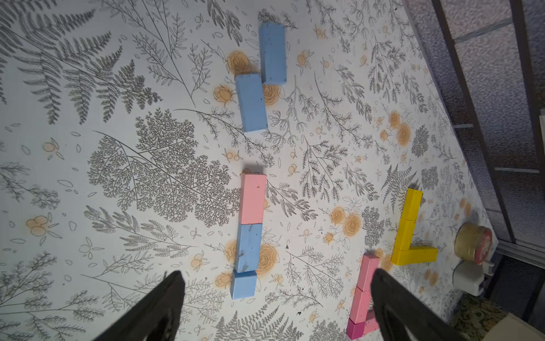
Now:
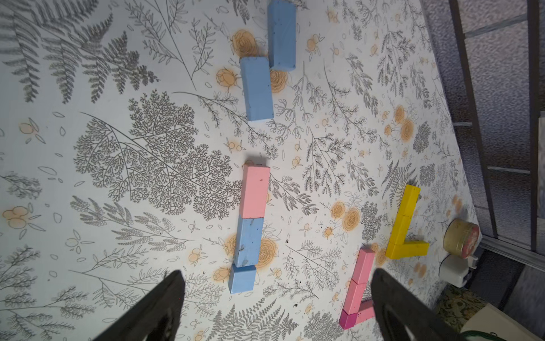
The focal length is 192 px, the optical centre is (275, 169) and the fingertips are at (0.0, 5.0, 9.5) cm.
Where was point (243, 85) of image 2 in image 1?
[239, 99]
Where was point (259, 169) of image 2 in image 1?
[256, 177]
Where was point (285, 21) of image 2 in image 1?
[275, 41]
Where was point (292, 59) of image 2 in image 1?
[283, 74]
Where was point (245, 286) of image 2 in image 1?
[246, 291]
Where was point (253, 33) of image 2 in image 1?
[246, 54]
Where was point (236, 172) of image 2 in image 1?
[234, 180]
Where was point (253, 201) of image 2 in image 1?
[251, 208]
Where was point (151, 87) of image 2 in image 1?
[155, 106]
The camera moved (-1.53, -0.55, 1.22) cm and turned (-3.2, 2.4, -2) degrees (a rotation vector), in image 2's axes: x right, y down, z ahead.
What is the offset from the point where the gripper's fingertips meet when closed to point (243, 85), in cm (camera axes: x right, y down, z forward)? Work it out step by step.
In image 1: (239, 99)
Lens distortion: small
Corrected for the turn = (239, 99) rotated by (3.2, -2.4, 2) degrees = (232, 85)
Disparity in x = 232 - 243 = -11 px
Pixels from centre = 232 - 275 = -43 px
Depth = (focal length × move right - pixels from centre × move ahead) / disparity = (192 × (-1.53) - (-43) × 1.22) / (-11) = (-293.76 - (-52.46)) / (-11) = -241.3 / (-11) = 21.9 cm
Right of the camera ≈ -3.6 cm
Down from the camera ≈ -9.0 cm
From the fingertips = (right, down, depth) - fingertips = (-3.6, -9.0, 21.9) - (0.0, 5.0, 9.5) = (-3.6, -14.0, 12.4) cm
If I closed now, would that point be between the fingertips? no
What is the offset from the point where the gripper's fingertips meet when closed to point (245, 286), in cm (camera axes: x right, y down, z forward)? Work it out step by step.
In image 1: (246, 291)
Lens distortion: small
Corrected for the turn = (246, 291) rotated by (3.2, -2.4, 2) degrees = (235, 276)
Disparity in x = 235 - 245 = -10 px
Pixels from centre = 235 - 275 = -40 px
Depth = (focal length × move right - pixels from centre × move ahead) / disparity = (192 × (-1.53) - (-40) × 1.22) / (-10) = (-293.76 - (-48.8)) / (-10) = -244.96 / (-10) = 24.5 cm
Right of the camera ≈ -3.8 cm
Down from the camera ≈ 14.0 cm
From the fingertips = (right, down, depth) - fingertips = (-3.8, 14.0, 24.5) - (0.0, 5.0, 9.5) = (-3.8, 9.0, 15.0) cm
If I closed now, would that point be between the fingertips? no
